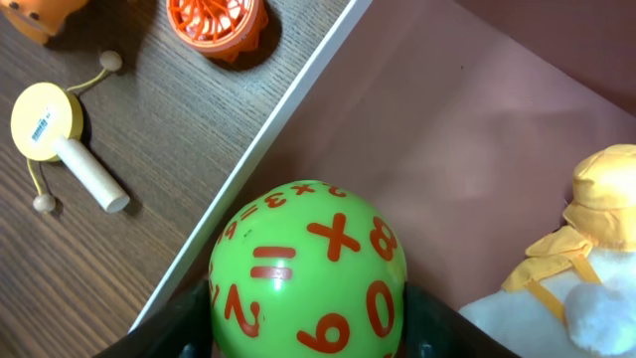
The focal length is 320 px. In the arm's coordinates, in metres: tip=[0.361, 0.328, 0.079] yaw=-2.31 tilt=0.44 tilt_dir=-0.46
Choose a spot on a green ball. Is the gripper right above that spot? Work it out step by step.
Green ball: at (308, 263)
Going straight down, the gripper lands at: (314, 296)
Error right in the image ~ 0.000 m
Error up in the image ~ 0.015 m
Image right, in the arm's axes = (cos(yaw), sin(yaw)) = (cos(-2.31), sin(-2.31)) = (-0.674, -0.739)
Image up, in the arm's axes = (-sin(yaw), cos(yaw)) = (0.739, -0.674)
Move = error right * image right + error up * image up = 0.000 * (-0.674, -0.739) + 0.015 * (0.739, -0.674) = (0.011, -0.010) m
Target = tip + move = (0.361, 0.328) + (0.011, -0.010) = (0.372, 0.318) m
Length of the move = sqrt(0.011**2 + (-0.010)**2) = 0.015 m
Lined up (within 0.02 m)? 0.015 < 0.02, so yes
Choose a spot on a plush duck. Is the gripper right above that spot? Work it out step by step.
Plush duck: at (559, 313)
Going straight down, the gripper lands at: (314, 296)
Error right in the image ~ 0.086 m
Error up in the image ~ -0.015 m
Image right, in the arm's axes = (cos(yaw), sin(yaw)) = (cos(-2.31), sin(-2.31)) = (-0.674, -0.739)
Image up, in the arm's axes = (-sin(yaw), cos(yaw)) = (0.739, -0.674)
Move = error right * image right + error up * image up = 0.086 * (-0.674, -0.739) + (-0.015) * (0.739, -0.674) = (-0.069, -0.053) m
Target = tip + move = (0.361, 0.328) + (-0.069, -0.053) = (0.292, 0.275) m
Length of the move = sqrt((-0.069)**2 + (-0.053)**2) = 0.087 m
Lined up (within 0.02 m)? 0.087 >= 0.02, so no
